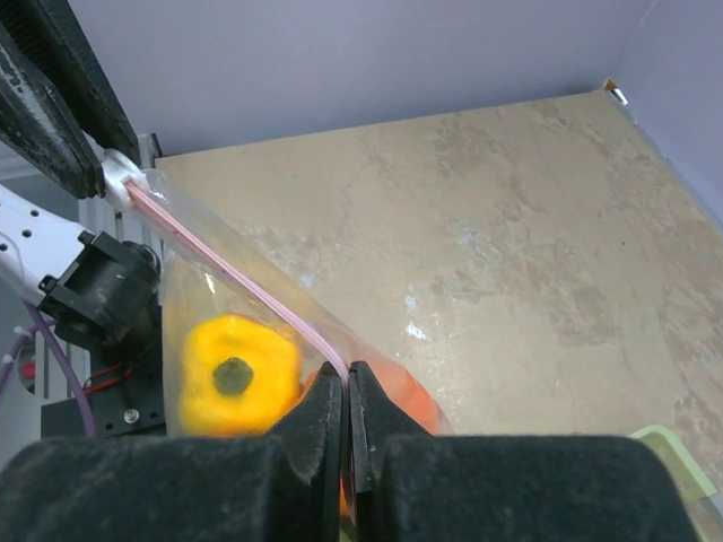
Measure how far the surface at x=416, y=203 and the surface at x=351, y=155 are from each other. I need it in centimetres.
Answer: 11.6 centimetres
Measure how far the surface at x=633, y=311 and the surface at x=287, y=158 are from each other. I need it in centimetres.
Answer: 47.2 centimetres
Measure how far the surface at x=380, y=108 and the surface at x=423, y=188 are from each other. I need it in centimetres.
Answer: 16.5 centimetres
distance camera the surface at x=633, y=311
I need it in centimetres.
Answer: Looks like 58.1 centimetres.
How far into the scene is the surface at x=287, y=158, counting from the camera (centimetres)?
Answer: Looks like 66.1 centimetres.
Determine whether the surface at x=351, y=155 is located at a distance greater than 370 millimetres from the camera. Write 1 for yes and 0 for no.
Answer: 1
